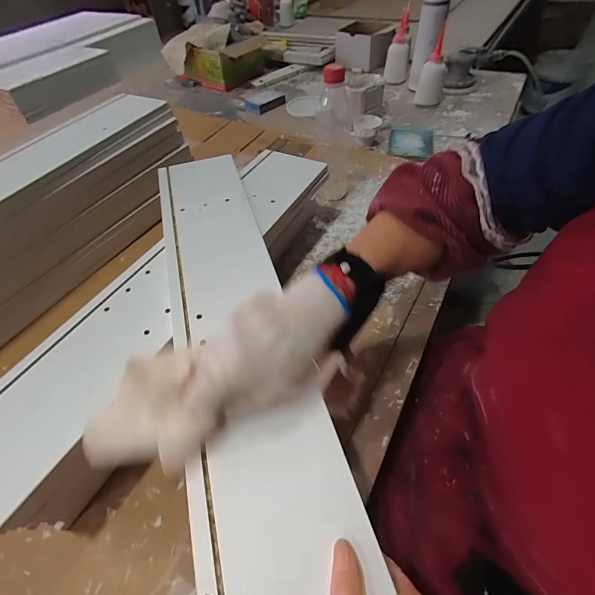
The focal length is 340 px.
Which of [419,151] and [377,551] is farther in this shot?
[419,151]

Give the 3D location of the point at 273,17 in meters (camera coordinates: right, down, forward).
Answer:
(-0.113, -1.271, 1.488)

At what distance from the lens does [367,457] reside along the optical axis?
37.7 centimetres

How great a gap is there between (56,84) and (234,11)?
0.821 metres

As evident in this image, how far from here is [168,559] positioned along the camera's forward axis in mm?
323

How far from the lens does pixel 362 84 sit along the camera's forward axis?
85.1 centimetres

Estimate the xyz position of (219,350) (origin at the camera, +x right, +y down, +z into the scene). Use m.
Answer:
(-0.060, 0.040, 0.257)

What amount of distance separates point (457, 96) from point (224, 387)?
1029 millimetres

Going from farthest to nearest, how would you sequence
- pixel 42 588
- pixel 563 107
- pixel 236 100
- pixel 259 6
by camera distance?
pixel 259 6, pixel 236 100, pixel 42 588, pixel 563 107

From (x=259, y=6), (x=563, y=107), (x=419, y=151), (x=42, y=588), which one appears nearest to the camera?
(x=563, y=107)

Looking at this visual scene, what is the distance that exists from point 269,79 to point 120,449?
1.154 m

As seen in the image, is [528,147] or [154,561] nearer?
[528,147]

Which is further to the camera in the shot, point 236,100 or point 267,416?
point 236,100

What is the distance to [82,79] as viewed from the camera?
4.398 ft

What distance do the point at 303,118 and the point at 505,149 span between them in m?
0.749

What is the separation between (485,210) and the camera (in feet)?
0.911

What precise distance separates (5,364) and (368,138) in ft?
2.626

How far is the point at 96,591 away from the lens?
309 millimetres

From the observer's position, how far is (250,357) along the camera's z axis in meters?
0.248

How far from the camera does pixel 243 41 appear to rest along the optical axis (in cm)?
99.3

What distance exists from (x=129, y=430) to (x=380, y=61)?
4.121ft

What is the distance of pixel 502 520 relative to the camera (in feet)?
0.761

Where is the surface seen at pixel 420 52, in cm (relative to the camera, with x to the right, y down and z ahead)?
(32.2, -64.8, 88.9)
